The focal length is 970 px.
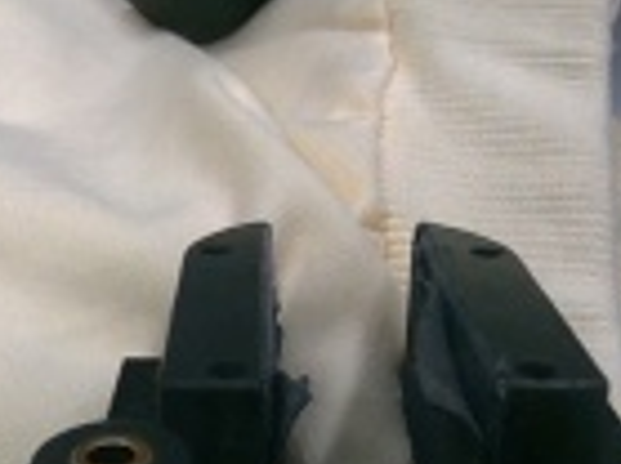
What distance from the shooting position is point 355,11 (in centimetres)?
16.0

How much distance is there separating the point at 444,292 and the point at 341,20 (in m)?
0.078

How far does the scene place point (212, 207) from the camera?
12.3 cm

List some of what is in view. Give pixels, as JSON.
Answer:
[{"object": "ribbed hem", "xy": [489, 60]}]

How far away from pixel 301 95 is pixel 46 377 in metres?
0.061

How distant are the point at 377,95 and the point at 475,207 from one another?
1.00 inches

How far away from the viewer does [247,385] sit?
0.078 meters

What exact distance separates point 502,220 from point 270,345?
0.047 meters

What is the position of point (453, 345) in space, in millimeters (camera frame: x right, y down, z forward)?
(13, 11, 91)

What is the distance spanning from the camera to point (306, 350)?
10.5 cm

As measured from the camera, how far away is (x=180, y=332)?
8.5 centimetres

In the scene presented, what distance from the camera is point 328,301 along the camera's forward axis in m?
0.110

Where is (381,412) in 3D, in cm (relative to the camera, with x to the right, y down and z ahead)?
(0.8, 1.9, 10.3)

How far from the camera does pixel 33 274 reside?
115mm

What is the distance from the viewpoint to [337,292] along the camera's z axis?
0.111 m
